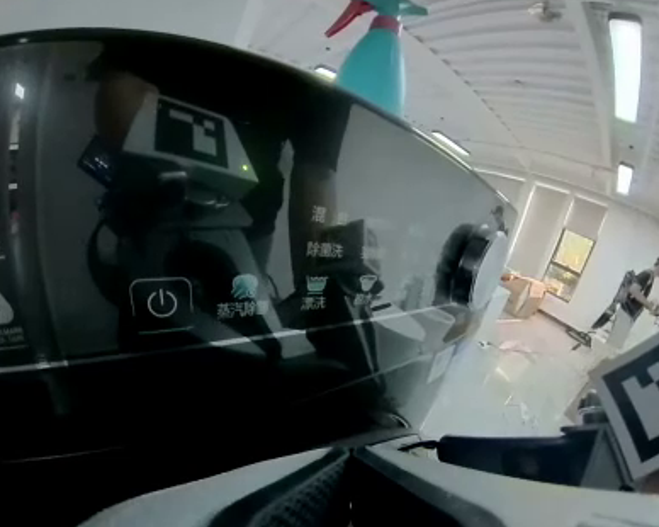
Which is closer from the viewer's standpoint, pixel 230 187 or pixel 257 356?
pixel 230 187

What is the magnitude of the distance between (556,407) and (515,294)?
7.438 feet

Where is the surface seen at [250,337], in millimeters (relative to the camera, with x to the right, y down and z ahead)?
(-30, 27, 92)

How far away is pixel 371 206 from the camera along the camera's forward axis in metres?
0.11

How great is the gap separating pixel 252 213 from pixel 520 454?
0.626 feet

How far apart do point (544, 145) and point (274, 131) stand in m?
5.06

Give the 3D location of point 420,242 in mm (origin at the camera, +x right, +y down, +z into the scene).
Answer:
(48, -12, 133)

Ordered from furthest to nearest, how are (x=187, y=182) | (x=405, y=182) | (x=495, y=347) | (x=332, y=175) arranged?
1. (x=495, y=347)
2. (x=405, y=182)
3. (x=332, y=175)
4. (x=187, y=182)

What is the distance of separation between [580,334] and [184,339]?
548.0 cm

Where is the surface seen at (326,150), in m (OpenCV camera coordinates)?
(-0.001, -0.039, 0.089)

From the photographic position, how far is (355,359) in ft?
0.43

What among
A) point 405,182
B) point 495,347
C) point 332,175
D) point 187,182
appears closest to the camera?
point 187,182

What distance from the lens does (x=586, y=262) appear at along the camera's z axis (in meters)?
3.42

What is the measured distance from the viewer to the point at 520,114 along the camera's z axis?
2.92 m

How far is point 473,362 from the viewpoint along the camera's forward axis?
2005mm

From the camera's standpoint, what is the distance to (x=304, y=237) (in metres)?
0.09

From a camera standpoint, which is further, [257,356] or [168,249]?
[257,356]

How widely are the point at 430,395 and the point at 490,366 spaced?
2.38 m

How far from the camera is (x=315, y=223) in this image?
94 millimetres

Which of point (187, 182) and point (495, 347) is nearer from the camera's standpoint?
point (187, 182)

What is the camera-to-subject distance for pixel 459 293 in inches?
6.55

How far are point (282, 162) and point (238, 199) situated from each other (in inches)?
0.72

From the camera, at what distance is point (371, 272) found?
0.12 metres
